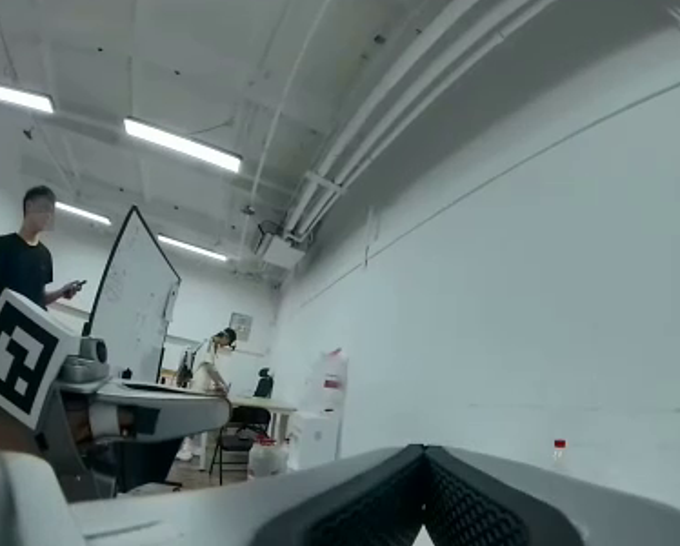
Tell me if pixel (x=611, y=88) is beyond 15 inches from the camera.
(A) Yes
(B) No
A

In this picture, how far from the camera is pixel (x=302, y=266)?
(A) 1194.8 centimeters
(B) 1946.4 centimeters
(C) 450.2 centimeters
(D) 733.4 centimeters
C

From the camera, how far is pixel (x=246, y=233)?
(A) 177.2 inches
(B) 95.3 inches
A

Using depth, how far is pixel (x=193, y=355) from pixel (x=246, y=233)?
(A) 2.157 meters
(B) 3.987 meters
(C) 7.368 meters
A

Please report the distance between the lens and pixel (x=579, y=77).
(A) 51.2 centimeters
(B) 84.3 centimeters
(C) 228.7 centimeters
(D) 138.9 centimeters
B

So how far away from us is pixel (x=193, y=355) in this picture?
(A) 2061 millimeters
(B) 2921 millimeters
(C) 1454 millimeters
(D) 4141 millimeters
B

